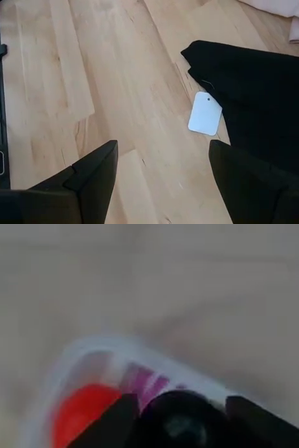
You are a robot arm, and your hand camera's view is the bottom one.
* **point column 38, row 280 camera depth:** 0.255 meters
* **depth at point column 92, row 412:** 0.233 meters
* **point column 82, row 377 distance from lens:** 0.276 meters
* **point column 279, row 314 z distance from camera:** 0.262 meters
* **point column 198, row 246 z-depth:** 0.250 meters
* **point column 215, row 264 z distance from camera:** 0.253 meters
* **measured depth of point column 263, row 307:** 0.261 meters
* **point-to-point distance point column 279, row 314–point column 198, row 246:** 0.066 meters
